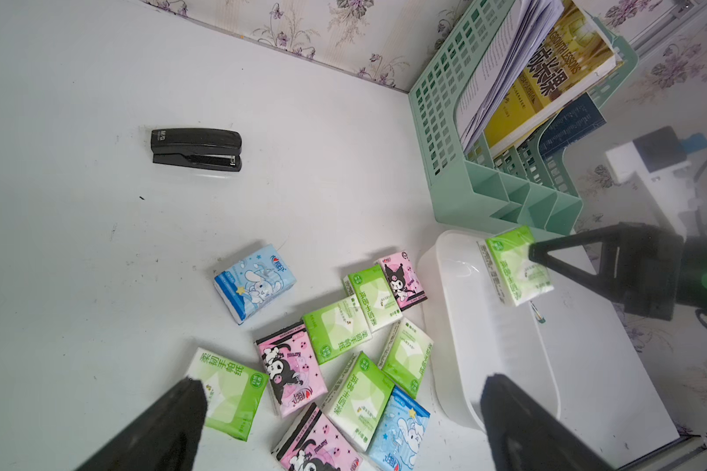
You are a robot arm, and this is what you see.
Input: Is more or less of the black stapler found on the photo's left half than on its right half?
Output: more
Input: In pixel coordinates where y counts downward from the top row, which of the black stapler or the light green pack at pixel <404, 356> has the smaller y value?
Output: the black stapler
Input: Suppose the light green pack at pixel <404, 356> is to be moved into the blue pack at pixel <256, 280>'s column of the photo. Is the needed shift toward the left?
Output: yes
